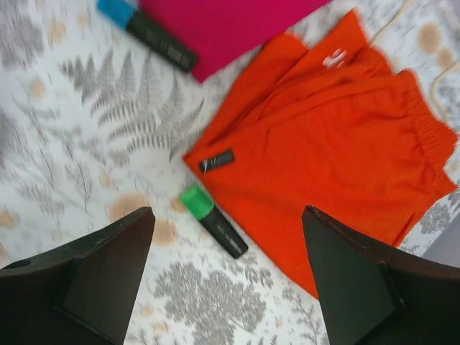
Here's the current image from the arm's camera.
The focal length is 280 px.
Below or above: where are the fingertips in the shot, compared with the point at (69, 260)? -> Above
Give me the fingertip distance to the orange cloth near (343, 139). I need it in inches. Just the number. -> 8.9
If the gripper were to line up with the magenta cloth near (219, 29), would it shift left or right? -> left
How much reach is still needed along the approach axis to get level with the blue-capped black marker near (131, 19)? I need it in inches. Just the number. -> 8.0
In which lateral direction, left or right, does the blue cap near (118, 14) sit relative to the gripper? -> left
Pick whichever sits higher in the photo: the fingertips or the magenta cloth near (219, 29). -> The magenta cloth near (219, 29)
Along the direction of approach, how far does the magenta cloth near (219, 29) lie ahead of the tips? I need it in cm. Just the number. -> 21.9
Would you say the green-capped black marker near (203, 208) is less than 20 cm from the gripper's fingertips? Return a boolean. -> True
